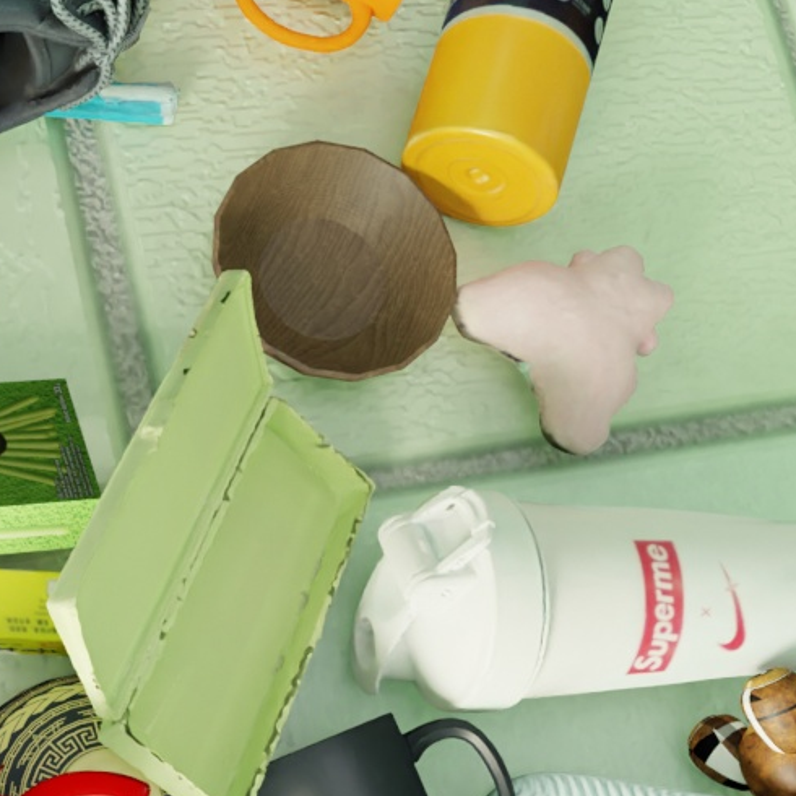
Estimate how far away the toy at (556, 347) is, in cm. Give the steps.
Opposite edges: (465, 284), (599, 447)
Actual span ≈ 9.9 cm
Span in the image = √((599 − 465)² + (447 − 284)²) = 211 px
Focal length ≈ 1490 px
Depth = focal length × actual span / span in the image = 1490 × 9.9 / 211 = 69.9 cm
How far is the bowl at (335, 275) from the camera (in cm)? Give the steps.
Opposite edges: (213, 261), (457, 261)
Actual span ≈ 11.2 cm
Span in the image = 457 − 213 = 244 px
Depth = focal length × actual span / span in the image = 1490 × 11.2 / 244 = 68.4 cm
